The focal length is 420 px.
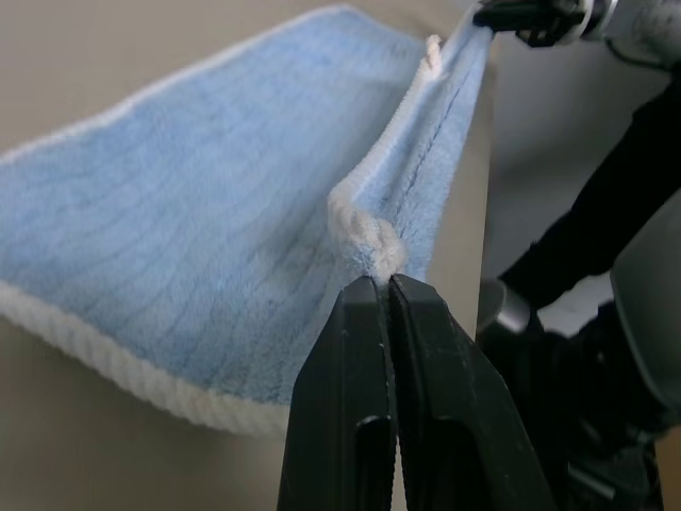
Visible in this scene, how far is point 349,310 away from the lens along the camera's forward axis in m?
0.075

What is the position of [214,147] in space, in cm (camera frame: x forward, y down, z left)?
(21.4, -5.6, 6.4)

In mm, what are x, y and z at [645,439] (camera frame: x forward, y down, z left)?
(314, 138, -231)

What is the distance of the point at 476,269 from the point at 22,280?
0.742 feet

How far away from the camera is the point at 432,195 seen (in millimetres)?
151

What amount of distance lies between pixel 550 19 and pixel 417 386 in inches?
15.95

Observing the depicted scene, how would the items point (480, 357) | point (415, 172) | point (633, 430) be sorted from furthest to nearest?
point (633, 430) > point (415, 172) > point (480, 357)

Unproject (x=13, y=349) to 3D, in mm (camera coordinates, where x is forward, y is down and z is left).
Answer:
(129, 29, 102)

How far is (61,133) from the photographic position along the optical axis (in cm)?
18.1

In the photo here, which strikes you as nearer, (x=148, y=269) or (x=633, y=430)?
(x=148, y=269)

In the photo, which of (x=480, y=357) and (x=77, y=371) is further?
(x=77, y=371)

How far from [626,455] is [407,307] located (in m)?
0.356

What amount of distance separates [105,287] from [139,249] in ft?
0.066

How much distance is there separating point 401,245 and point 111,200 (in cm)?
12.9

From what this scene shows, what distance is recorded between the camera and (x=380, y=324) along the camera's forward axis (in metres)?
0.073

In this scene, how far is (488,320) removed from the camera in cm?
43.3

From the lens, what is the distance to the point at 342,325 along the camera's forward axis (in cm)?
7.1

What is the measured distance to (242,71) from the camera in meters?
0.268

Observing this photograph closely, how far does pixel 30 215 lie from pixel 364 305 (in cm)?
14.3

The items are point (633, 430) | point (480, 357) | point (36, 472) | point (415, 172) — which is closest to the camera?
point (480, 357)

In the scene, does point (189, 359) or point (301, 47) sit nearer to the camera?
point (189, 359)

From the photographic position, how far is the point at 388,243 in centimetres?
10.0

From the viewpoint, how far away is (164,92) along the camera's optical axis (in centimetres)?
22.4
